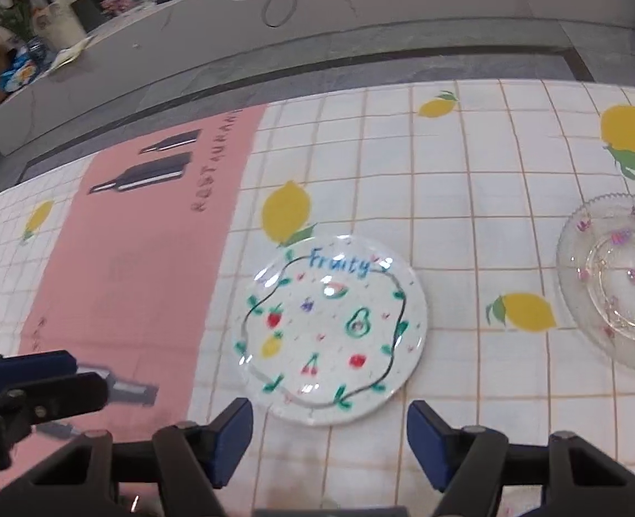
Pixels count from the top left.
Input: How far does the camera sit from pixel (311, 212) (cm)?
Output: 37.2 cm
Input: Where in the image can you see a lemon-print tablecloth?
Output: (476, 170)
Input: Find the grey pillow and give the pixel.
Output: grey pillow not visible
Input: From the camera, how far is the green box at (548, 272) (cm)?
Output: not in frame
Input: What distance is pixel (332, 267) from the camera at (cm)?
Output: 32.7 cm
